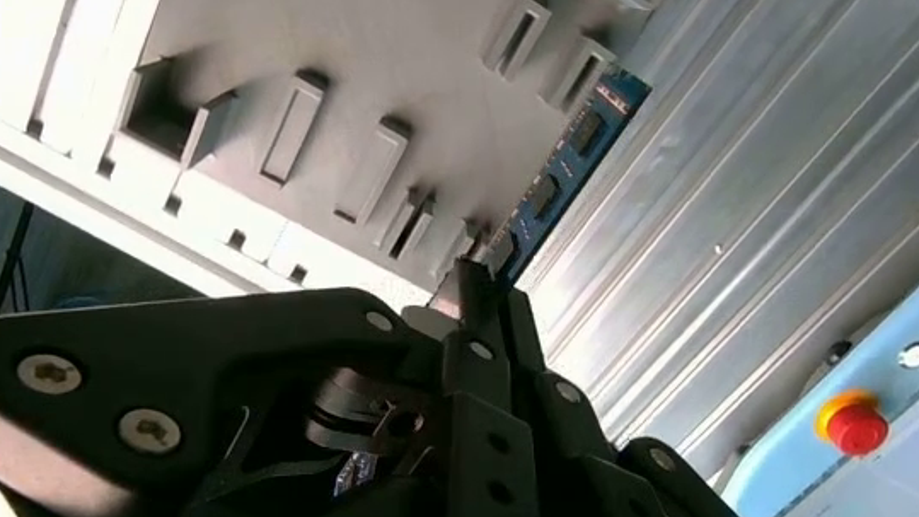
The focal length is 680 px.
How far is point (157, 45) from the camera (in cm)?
33.2
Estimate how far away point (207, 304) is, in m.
0.099
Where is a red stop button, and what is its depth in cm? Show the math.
Pixel: (851, 422)
Edge pixels: (836, 395), (866, 455)
Size in the image = sqrt((866 - 836)**2 + (455 - 395)**2) = 67 px
Real size ~ 3.6 cm
Distance from the camera = focal length * real size / size in the image = 680 * 3.6 / 67 = 36.5 cm
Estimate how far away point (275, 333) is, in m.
0.101
